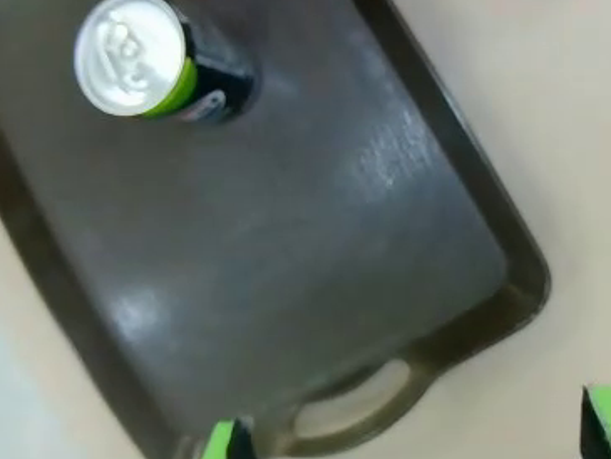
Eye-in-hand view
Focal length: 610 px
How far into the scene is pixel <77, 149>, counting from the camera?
0.352 meters

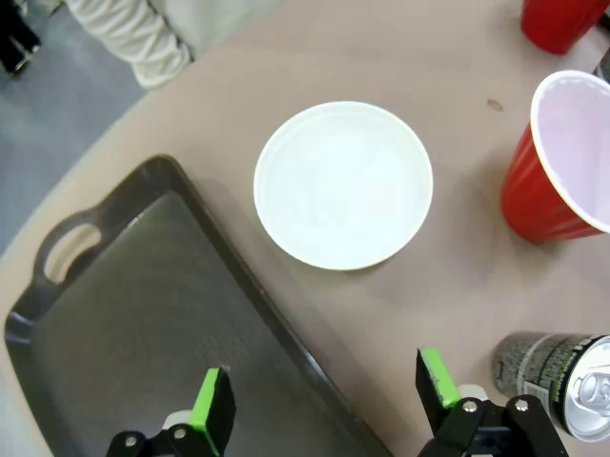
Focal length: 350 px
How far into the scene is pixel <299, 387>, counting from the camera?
0.220 meters

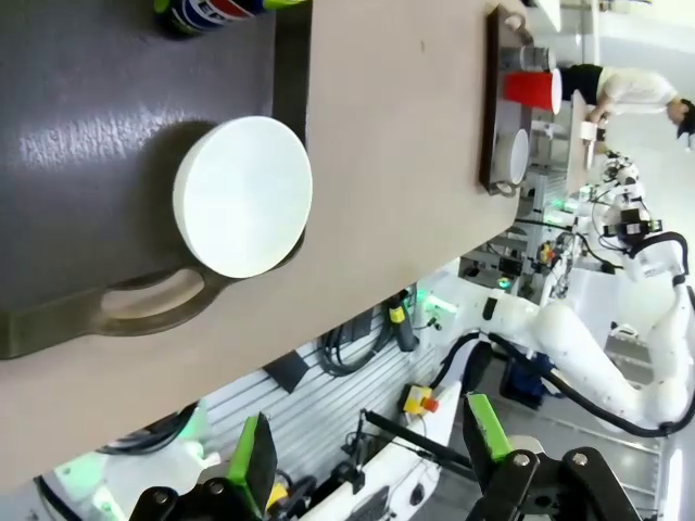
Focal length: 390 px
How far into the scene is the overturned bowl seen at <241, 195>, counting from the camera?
0.284 meters

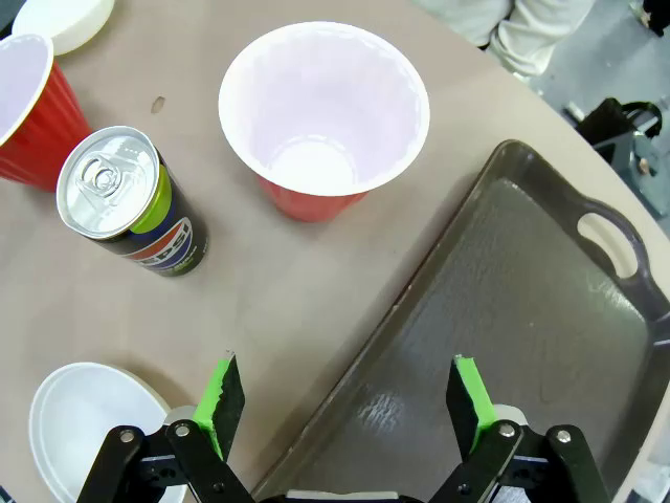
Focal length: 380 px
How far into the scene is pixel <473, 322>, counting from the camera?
0.260 meters

